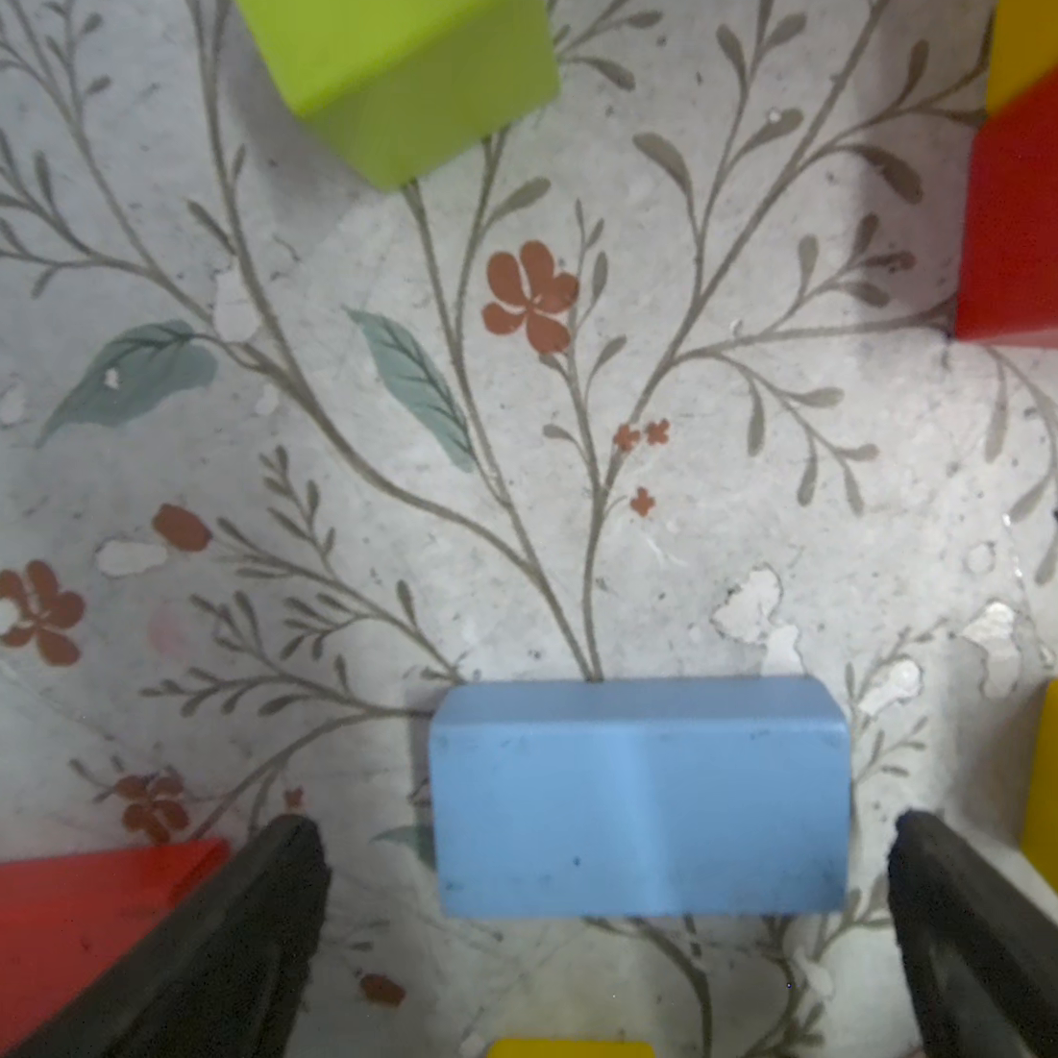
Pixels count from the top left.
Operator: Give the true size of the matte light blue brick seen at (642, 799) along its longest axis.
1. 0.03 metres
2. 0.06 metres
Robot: 2
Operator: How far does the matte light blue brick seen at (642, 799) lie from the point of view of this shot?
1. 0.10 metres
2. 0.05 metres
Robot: 1
